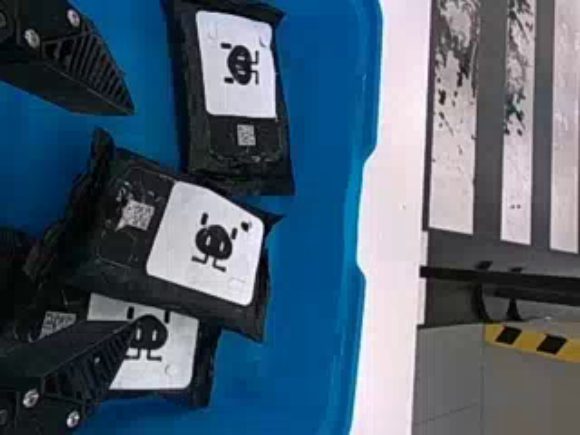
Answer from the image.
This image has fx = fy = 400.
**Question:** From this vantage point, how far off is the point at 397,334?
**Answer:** 0.410 metres.

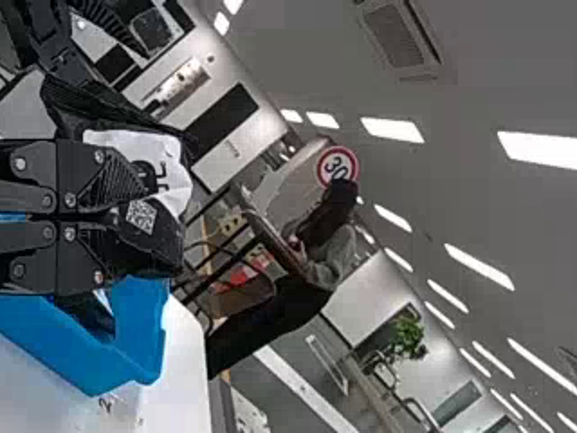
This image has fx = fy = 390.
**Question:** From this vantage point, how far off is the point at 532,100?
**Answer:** 2.479 metres.

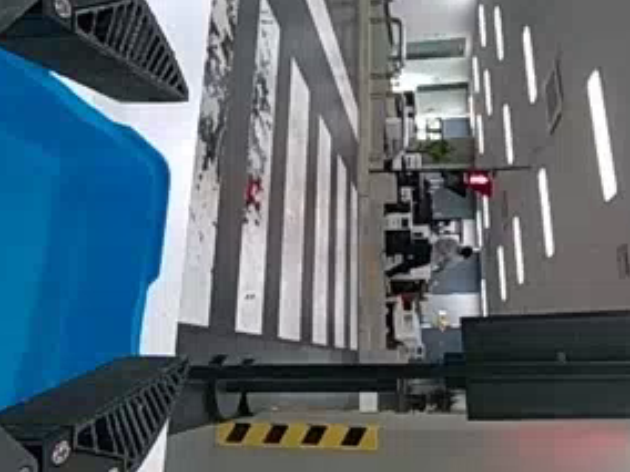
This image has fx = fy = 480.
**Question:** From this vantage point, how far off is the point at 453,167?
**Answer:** 6.684 metres.

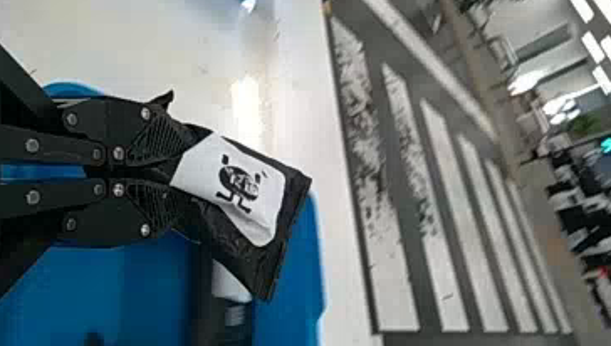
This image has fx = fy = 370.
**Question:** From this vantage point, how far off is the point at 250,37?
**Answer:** 0.522 metres.

